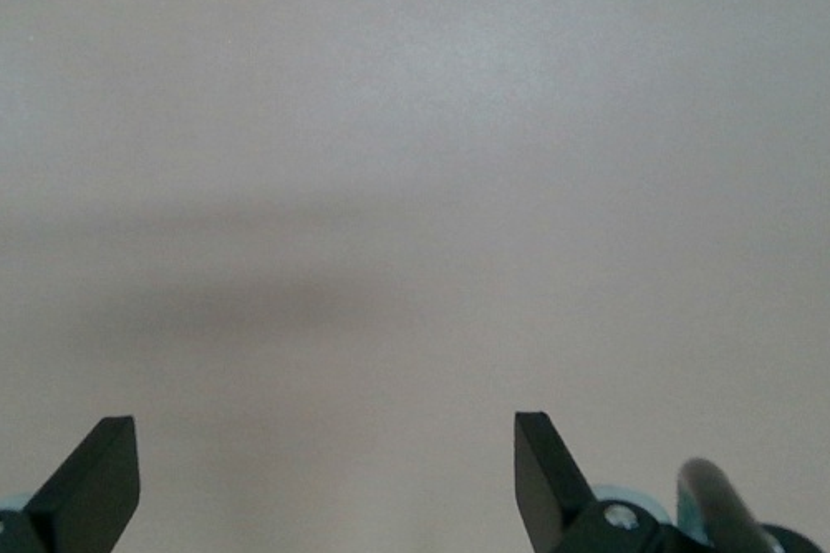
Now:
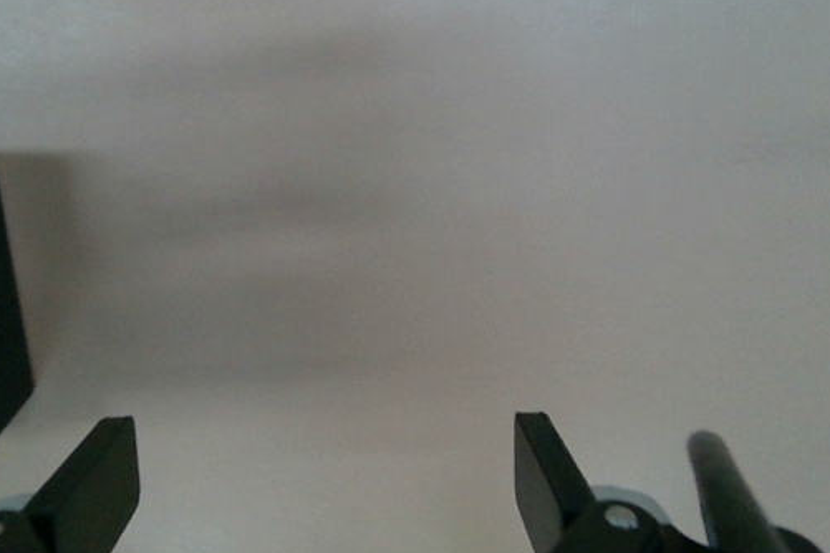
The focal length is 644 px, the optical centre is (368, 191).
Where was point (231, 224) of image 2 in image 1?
[60, 254]
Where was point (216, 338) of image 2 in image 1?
[37, 355]
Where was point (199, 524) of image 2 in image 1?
hidden
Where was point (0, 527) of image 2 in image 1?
on the gripper
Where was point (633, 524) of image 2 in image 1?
on the gripper
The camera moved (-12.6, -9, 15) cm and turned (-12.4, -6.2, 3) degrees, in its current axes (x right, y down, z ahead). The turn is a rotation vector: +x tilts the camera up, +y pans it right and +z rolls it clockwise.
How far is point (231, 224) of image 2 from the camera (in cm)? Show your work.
Same point in image 1: (60, 254)
Lens distortion: small
Corrected for the turn = (60, 254) rotated by (12.4, 6.2, -3) degrees = (142, 128)
Disparity in y = 128 - 224 = -96 px
Pixels from centre = 128 - 191 = -63 px
Depth = (focal length × move down - pixels from centre × move ahead) / disparity = (644 × (-9) - (-63) × 15) / (-96) = (-5796 - (-945)) / (-96) = -4851 / (-96) = 50.5 cm
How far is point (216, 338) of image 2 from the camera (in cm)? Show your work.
Same point in image 1: (37, 355)
Lens distortion: small
Corrected for the turn = (37, 355) rotated by (12.4, 6.2, -3) degrees = (134, 222)
Disparity in y = 222 - 338 = -116 px
Pixels from centre = 222 - 191 = 31 px
Depth = (focal length × move down - pixels from centre × move ahead) / disparity = (644 × (-9) - 31 × 15) / (-116) = (-5796 - 465) / (-116) = -6261 / (-116) = 54.0 cm
